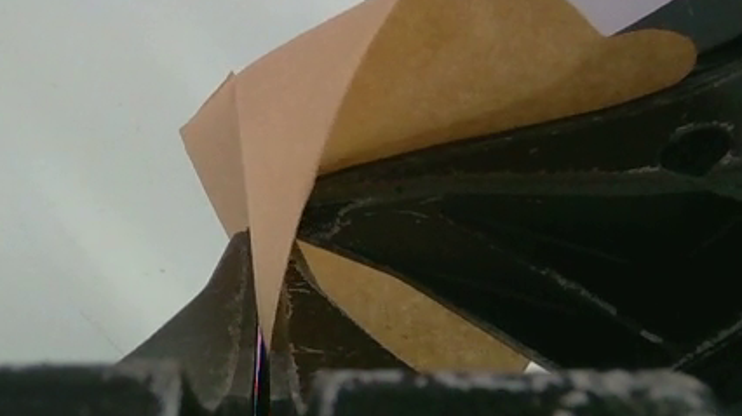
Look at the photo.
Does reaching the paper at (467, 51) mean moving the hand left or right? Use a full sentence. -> Relative to my fingers, the paper at (467, 51) is on my right.
